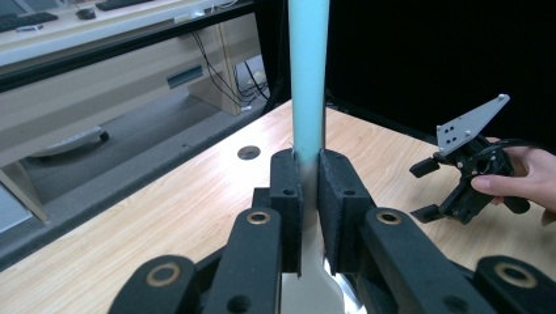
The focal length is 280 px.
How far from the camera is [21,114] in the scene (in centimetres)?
109.5

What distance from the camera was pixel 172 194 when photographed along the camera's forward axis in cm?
53.4

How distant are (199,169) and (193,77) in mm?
1156

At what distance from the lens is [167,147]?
1.674m

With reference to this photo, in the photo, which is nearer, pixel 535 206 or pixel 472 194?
pixel 472 194

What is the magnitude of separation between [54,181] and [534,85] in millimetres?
2044

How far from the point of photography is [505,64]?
0.752m

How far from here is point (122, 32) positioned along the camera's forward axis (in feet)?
3.877

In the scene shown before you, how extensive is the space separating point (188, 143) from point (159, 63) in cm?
48.0

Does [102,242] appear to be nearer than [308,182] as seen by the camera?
No

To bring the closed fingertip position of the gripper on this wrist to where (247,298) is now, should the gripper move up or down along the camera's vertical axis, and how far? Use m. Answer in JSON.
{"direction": "down", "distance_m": 0.018}

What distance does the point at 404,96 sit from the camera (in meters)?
1.018

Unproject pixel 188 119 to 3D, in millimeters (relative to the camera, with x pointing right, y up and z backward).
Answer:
(-595, 248, -1907)

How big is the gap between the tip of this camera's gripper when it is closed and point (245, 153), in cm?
50.7

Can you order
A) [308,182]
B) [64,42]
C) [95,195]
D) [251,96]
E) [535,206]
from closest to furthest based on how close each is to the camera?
[308,182] → [535,206] → [64,42] → [95,195] → [251,96]

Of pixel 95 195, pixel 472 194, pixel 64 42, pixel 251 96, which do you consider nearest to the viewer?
pixel 472 194

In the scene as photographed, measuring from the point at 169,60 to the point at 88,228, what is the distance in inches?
45.76

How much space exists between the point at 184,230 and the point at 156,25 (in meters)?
1.156

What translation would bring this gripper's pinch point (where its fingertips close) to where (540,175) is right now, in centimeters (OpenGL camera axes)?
(29.3, -1.6, -21.2)

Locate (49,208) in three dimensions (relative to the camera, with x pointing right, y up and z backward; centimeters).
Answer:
(-109.2, -25.1, -135.1)

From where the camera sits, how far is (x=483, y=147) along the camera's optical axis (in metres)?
0.334

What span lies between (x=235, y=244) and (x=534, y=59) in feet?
3.124

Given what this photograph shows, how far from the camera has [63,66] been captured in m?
0.926

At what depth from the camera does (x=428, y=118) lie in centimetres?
99.5

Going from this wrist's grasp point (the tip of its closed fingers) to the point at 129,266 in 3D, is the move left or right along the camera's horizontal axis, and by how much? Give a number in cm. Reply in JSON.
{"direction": "left", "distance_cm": 23.0}

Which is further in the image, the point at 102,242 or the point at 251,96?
the point at 251,96

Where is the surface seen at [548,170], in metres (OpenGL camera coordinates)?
(0.313, -0.016, -0.324)
